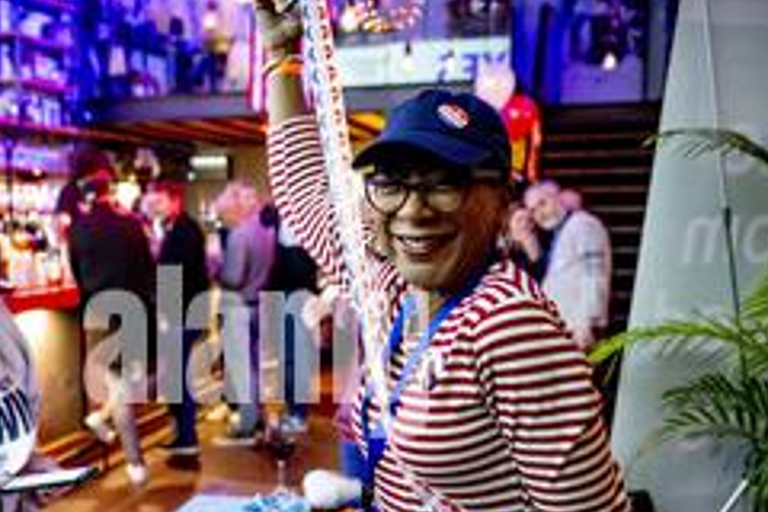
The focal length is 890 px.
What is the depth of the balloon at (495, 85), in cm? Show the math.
Endpoints: (496, 59), (496, 109)
Physical size ≈ 39.1 cm
Size in pixels = 109 − 59 = 50 px
Distance = focal length × physical size / size in pixels = 890 × 39.1 / 50 = 696.0 cm
